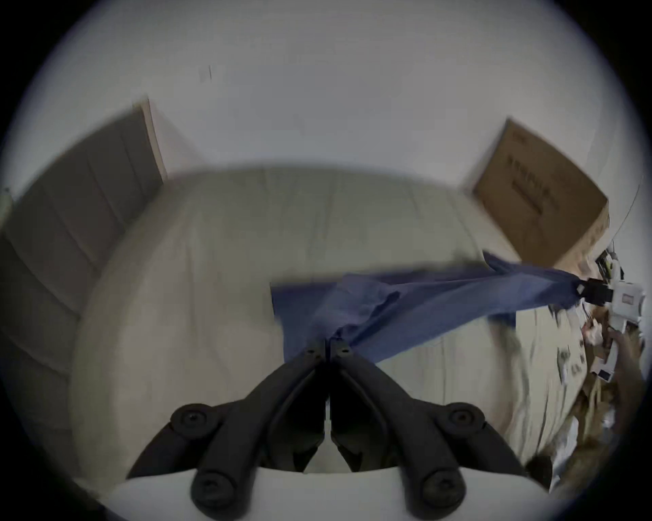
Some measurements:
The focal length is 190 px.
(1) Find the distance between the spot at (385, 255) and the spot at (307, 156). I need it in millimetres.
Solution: 507 millimetres.
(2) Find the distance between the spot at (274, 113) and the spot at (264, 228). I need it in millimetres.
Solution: 441 millimetres.
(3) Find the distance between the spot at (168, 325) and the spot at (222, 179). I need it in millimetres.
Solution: 493 millimetres.
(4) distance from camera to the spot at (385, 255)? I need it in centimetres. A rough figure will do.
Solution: 41 centimetres.
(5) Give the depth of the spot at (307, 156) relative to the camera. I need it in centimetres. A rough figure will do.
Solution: 67 centimetres.
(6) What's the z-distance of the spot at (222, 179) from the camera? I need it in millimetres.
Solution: 547 millimetres.
